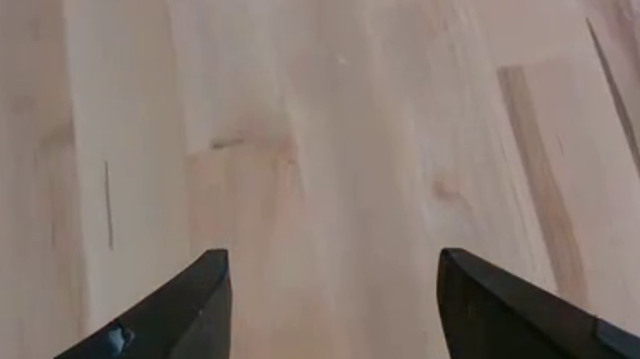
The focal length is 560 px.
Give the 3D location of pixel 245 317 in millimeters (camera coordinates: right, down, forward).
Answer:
(-29, 52, 209)

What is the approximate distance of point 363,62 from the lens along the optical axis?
0.770 feet

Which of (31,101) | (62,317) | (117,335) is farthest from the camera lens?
(31,101)

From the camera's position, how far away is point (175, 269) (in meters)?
0.213

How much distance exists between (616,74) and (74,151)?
8.89 inches

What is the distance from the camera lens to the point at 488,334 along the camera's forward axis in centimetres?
8.7

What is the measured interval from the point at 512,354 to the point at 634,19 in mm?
212

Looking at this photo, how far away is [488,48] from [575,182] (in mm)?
65

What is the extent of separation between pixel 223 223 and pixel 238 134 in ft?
0.122

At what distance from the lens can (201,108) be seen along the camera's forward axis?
9.03 inches

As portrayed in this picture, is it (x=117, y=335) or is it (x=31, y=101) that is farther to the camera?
(x=31, y=101)

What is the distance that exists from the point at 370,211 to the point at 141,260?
0.092m

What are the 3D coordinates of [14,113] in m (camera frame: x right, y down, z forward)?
(-0.129, -0.028, 0.229)

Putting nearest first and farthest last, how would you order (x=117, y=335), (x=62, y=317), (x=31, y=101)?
(x=117, y=335) < (x=62, y=317) < (x=31, y=101)

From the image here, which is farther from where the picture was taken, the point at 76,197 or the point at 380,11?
the point at 380,11

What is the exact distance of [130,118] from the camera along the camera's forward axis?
0.749 feet

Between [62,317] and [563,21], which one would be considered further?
[563,21]

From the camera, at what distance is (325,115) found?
0.751 ft

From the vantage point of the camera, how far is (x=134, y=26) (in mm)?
239

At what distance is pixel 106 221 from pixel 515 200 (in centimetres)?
16.2

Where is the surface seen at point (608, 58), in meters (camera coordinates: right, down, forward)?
(0.119, -0.050, 0.235)

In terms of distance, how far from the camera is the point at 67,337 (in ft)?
0.678

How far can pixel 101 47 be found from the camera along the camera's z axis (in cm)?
23.6
